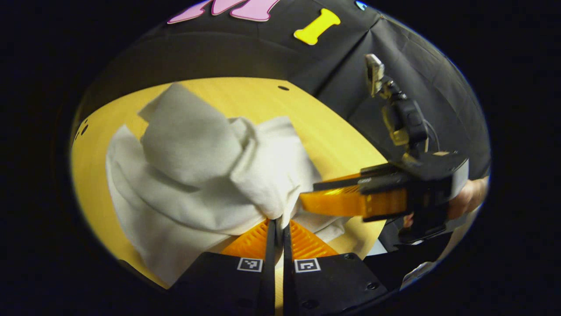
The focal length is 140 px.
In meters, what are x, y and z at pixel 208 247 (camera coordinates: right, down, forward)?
(-0.074, 0.102, 0.104)

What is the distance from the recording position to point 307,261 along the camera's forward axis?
0.204 ft

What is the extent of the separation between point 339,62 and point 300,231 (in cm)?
99.2

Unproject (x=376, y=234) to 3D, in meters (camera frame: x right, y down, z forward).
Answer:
(0.204, 0.178, 0.206)

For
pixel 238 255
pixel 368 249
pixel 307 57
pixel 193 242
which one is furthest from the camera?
pixel 307 57

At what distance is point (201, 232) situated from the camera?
0.348 feet

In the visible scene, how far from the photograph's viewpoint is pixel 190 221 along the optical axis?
0.10 metres

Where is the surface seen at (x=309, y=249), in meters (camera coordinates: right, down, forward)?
(0.021, 0.076, 0.083)

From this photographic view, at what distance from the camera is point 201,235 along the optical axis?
0.344 ft

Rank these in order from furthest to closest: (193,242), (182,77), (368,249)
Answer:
(182,77) → (368,249) → (193,242)

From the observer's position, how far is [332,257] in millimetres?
63

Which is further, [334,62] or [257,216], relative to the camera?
[334,62]

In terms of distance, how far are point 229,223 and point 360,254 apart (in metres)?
0.23

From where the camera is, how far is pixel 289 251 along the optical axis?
0.261ft

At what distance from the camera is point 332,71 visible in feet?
2.25

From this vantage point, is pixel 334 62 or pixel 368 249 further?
pixel 334 62

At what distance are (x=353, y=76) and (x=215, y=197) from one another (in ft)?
3.25

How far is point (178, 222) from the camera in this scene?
9.9 cm

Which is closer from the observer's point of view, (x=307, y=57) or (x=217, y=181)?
(x=217, y=181)

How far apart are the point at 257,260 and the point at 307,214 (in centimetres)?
11.7

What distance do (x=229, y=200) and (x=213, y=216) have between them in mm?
25

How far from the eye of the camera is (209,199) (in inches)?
4.75
